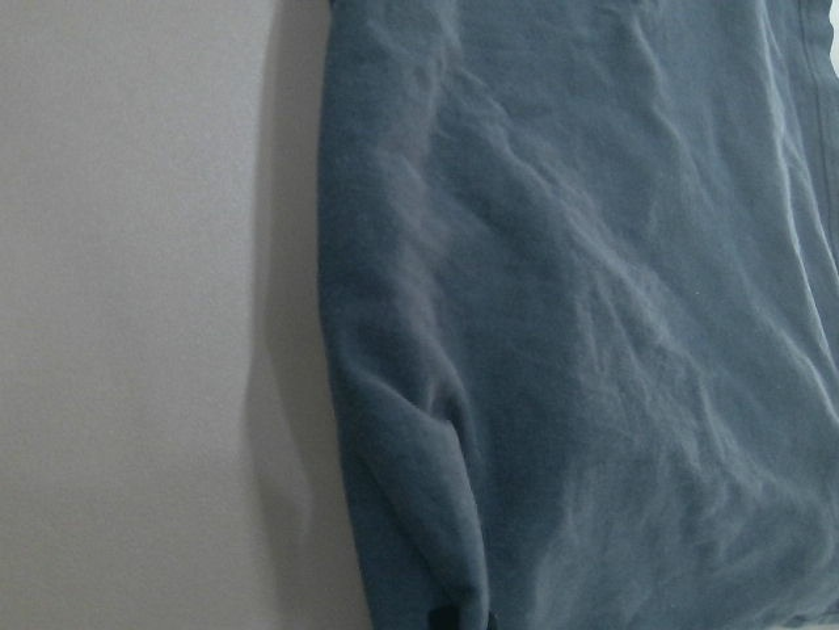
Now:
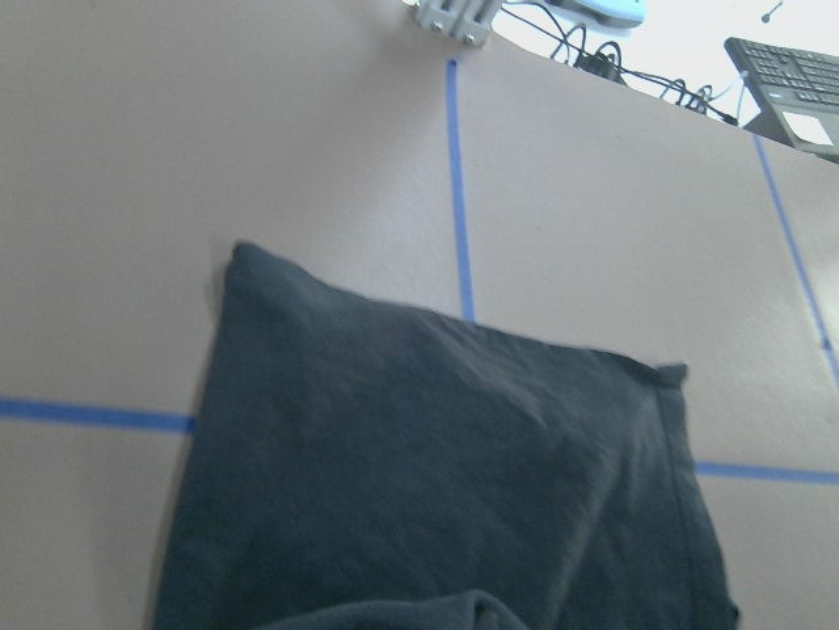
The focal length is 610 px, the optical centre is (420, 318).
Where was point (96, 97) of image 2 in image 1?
out of view
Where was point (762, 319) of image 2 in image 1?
out of view
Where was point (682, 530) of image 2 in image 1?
out of view
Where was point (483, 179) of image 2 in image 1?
out of view
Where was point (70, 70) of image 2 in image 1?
out of view
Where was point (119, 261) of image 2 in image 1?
out of view
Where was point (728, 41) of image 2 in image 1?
out of view
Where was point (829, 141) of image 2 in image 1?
out of view
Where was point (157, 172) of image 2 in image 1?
out of view
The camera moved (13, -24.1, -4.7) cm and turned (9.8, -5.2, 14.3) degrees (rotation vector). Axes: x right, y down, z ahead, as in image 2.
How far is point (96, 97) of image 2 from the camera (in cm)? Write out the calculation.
Match in image 1: out of view, so can't triangulate
Depth by eye ≈ 39.5 cm
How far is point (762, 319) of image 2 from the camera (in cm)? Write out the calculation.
Match in image 1: out of view, so can't triangulate
Depth by eye ≈ 57.1 cm
